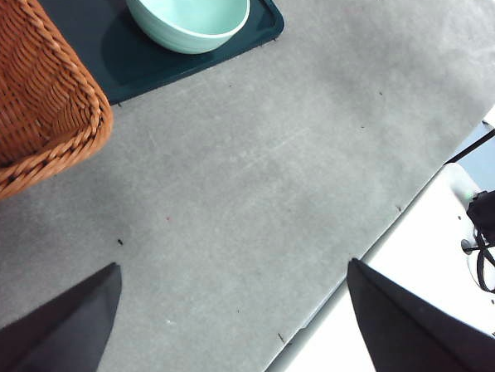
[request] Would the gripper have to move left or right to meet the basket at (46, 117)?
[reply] left
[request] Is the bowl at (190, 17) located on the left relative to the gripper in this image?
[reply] Yes.
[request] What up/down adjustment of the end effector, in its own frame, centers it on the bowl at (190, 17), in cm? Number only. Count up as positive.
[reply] 9.3
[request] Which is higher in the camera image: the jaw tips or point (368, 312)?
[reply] The jaw tips.
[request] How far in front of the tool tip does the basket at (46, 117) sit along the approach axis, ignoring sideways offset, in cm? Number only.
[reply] 17.9
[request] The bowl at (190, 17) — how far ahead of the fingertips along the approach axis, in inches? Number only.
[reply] 13.1
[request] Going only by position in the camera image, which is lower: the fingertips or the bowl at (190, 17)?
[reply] The fingertips.
